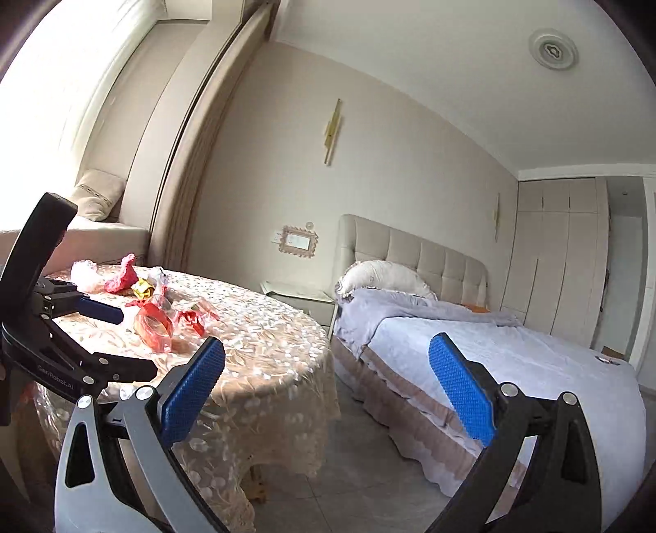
The distance from the camera to the nightstand at x=299, y=299 is 1.55 m.
The camera sees the surface at x=394, y=320 at a depth of 1.20 m.
The nearer to the camera, of the surface at x=349, y=125 and the surface at x=225, y=91, is the surface at x=225, y=91.
In this image, the depth of the surface at x=481, y=324 is roughly 1.51 m.
The distance from the camera to the surface at x=353, y=330 is 1.39 m.
